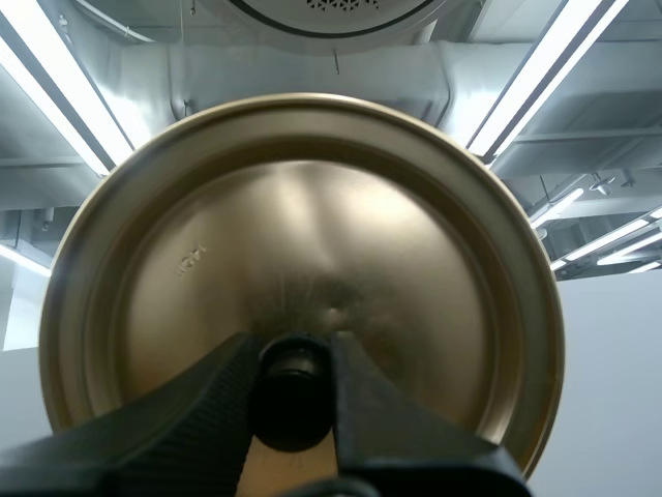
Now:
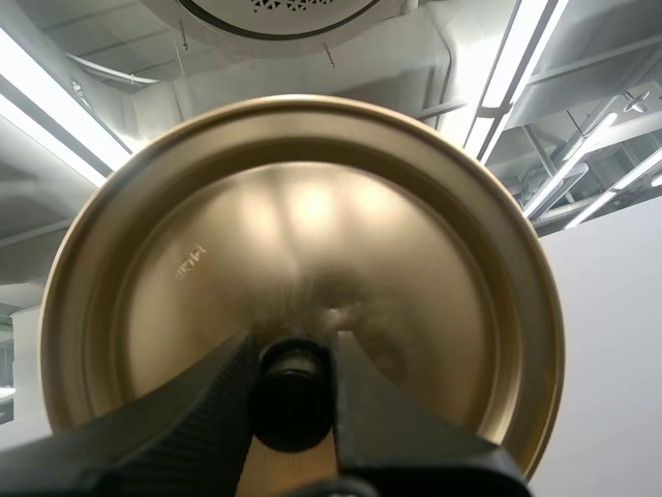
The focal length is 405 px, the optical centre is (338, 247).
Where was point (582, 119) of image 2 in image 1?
[552, 188]
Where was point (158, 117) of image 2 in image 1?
[145, 78]
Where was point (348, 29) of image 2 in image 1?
[360, 41]
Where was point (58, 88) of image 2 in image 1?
[40, 15]
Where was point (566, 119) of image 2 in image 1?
[537, 184]
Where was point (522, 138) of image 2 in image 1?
hidden
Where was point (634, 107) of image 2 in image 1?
[599, 188]
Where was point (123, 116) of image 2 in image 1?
[107, 66]
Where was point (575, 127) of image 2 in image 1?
[544, 193]
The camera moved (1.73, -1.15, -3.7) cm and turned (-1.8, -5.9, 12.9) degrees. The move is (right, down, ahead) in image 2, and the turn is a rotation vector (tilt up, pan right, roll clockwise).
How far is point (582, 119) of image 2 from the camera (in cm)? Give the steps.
Match in image 1: (552, 188)
Lens distortion: small
With the camera's turn undone = (552, 188) rotated by (1.8, 5.9, -12.9) degrees = (588, 117)
Disparity in x = 588 − 582 = 6 px, too small to triangulate
Estimated depth ≈ 348.2 cm
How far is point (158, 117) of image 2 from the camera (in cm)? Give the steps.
Match in image 1: (145, 78)
Lens distortion: small
With the camera's turn undone = (145, 78) rotated by (1.8, 5.9, -12.9) degrees = (159, 113)
Disparity in y = 113 − 117 = -4 px, too small to triangulate
Estimated depth ≈ 194.9 cm
